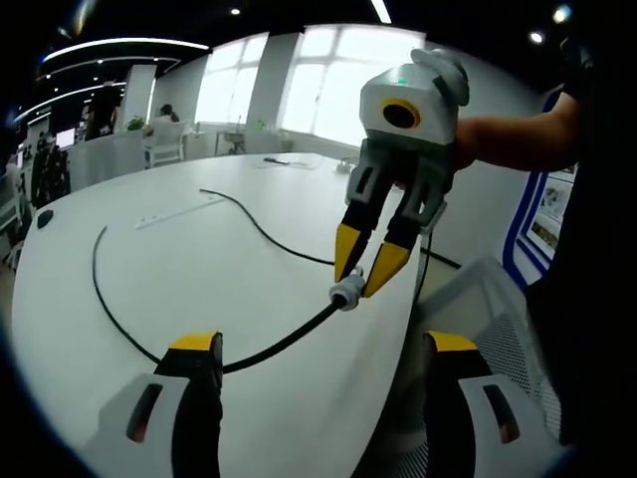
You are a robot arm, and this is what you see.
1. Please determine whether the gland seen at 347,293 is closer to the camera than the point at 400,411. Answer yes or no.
yes
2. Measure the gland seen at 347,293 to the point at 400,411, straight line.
19.6 cm
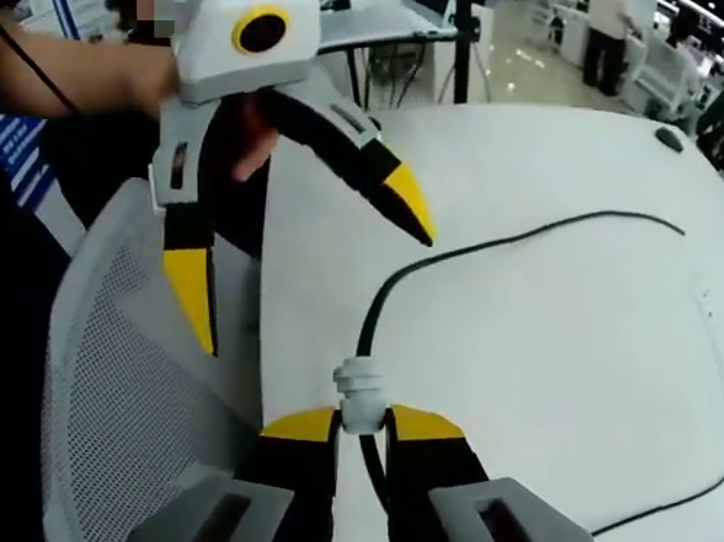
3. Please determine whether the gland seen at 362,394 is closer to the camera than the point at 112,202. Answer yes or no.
yes
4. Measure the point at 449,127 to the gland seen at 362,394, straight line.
46.2 cm
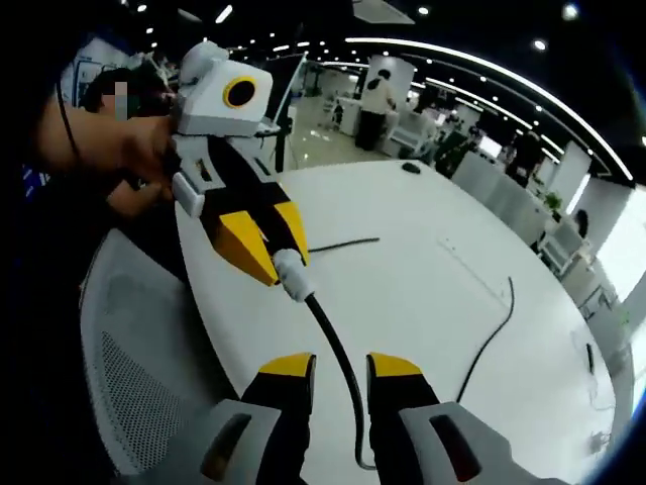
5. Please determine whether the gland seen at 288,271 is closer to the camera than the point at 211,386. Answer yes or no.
yes
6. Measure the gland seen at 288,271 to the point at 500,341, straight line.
49.4 cm
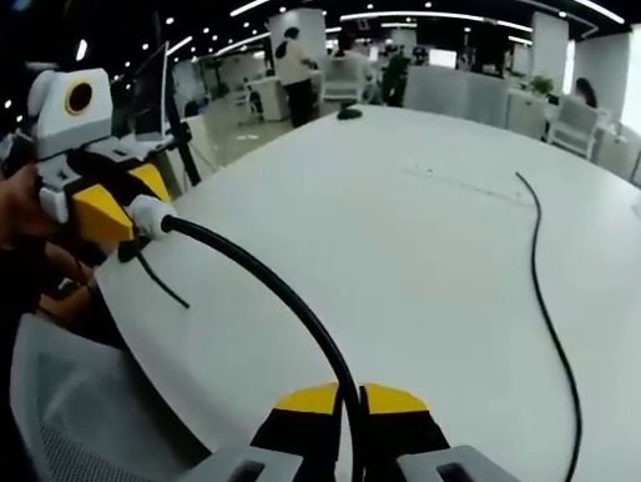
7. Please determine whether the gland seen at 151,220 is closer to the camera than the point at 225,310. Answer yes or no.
yes
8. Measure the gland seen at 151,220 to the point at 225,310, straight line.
22.8 cm
